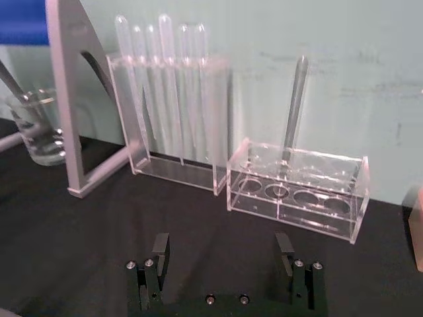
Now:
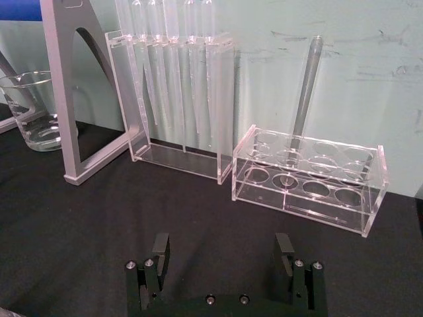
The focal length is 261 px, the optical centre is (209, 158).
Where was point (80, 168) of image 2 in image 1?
[83, 181]
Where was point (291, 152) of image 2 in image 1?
[282, 163]
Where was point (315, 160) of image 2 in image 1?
[304, 171]
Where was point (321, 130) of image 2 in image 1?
[310, 142]
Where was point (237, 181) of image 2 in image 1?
[232, 192]
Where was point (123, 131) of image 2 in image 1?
[124, 145]
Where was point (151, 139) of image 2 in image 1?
[151, 153]
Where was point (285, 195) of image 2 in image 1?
[279, 205]
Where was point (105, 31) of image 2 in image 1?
[107, 53]
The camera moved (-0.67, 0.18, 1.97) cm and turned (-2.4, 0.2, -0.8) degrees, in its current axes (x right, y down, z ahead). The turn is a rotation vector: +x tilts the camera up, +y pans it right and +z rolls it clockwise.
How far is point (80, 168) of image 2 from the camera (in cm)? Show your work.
Same point in image 1: (83, 181)
Lens distortion: small
Corrected for the turn = (83, 181) rotated by (2.4, -0.2, 0.8) degrees = (82, 168)
Shift in x = 82 - 80 = 2 px, too small to triangulate
Depth by eye ≈ 36.7 cm
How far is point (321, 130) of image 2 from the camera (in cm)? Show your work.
Same point in image 1: (310, 142)
Lens distortion: small
Corrected for the turn = (310, 142) rotated by (2.4, -0.2, 0.8) degrees = (310, 132)
Shift in x = 310 - 321 = -11 px
Pixels from centre = 310 - 209 = 101 px
Depth = (focal length * move right - pixels from centre * move ahead) / shift = (261 * (-0.67) - 101 * 1.97) / (-11) = (-174.87 - 198.97) / (-11) = -373.84 / (-11) = 34.0 cm
